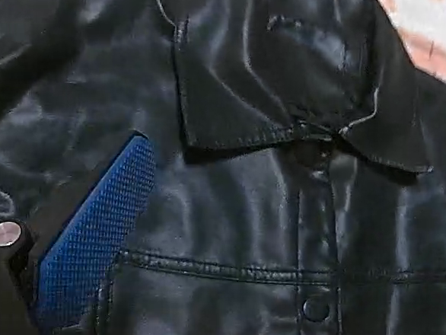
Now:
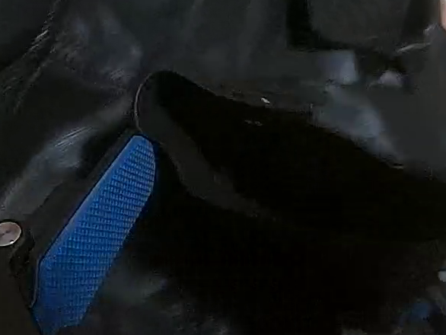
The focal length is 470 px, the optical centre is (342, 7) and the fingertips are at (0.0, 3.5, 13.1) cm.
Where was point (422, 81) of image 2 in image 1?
[396, 150]
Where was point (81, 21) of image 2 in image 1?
out of view
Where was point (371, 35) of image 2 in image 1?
[286, 129]
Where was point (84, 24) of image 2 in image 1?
out of view
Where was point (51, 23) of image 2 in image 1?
out of view
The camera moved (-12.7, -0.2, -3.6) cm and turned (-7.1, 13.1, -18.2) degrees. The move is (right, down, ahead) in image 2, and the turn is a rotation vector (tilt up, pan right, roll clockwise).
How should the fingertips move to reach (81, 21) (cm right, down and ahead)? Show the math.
Same point in image 1: out of view, so can't triangulate
Depth by eye ~ 14.9 cm
Right of the camera ~ -9.3 cm
Down from the camera ~ 0.5 cm
From the fingertips = (right, down, depth) - fingertips = (-9.3, 0.5, 14.9) - (0.0, 3.5, 13.1) = (-9.3, -3.0, 1.8) cm
Between the fingers? no
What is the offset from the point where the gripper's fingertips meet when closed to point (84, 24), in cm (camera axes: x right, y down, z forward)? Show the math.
Same point in image 1: out of view, so can't triangulate
Depth by eye ~ 15.0 cm
Right of the camera ~ -9.3 cm
Down from the camera ~ 0.6 cm
From the fingertips = (right, down, depth) - fingertips = (-9.3, 0.6, 15.0) - (0.0, 3.5, 13.1) = (-9.3, -2.9, 1.9) cm
Between the fingers? no
